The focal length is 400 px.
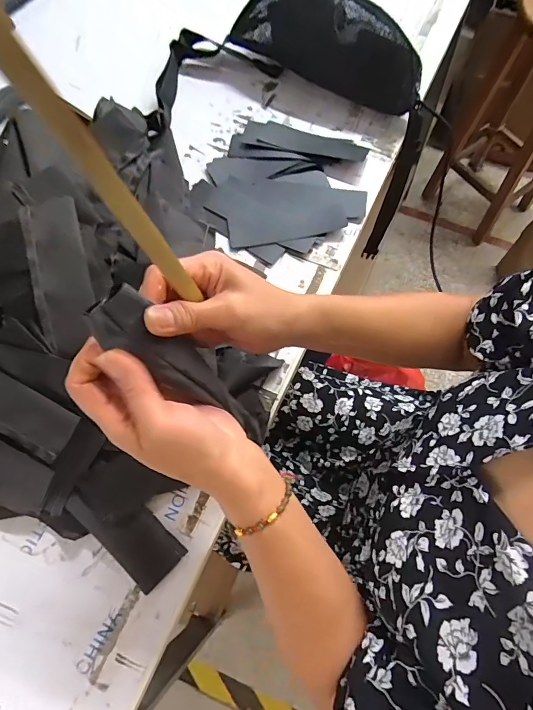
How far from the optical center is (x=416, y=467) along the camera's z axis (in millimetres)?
315

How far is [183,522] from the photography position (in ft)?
1.301

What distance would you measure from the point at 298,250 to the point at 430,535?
36.3 centimetres

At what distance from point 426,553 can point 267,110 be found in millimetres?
607

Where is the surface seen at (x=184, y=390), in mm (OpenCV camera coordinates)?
(-60, 28, 309)

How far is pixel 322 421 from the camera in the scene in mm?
572

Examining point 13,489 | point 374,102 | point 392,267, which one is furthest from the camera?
point 392,267

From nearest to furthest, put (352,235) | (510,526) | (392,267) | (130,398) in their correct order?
(510,526) → (130,398) → (352,235) → (392,267)

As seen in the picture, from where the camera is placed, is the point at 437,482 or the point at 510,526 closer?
the point at 510,526

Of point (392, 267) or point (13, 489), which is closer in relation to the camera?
point (13, 489)

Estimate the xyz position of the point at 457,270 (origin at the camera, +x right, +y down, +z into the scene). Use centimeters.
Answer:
(68.7, -30.1, 137.3)

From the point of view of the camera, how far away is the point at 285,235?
514 mm

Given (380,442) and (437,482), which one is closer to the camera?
(437,482)

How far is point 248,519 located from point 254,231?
35.6 centimetres

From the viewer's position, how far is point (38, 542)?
1.328ft

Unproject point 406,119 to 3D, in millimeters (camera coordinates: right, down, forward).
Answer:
(204, -336, 576)

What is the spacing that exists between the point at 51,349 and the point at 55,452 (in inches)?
3.89

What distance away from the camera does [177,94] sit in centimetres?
62.7

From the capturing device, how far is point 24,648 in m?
0.368

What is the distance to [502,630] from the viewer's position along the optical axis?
19.3cm

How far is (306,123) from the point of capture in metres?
0.597

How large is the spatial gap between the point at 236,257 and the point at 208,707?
1127 mm

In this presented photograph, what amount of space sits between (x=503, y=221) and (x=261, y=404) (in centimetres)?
147.0
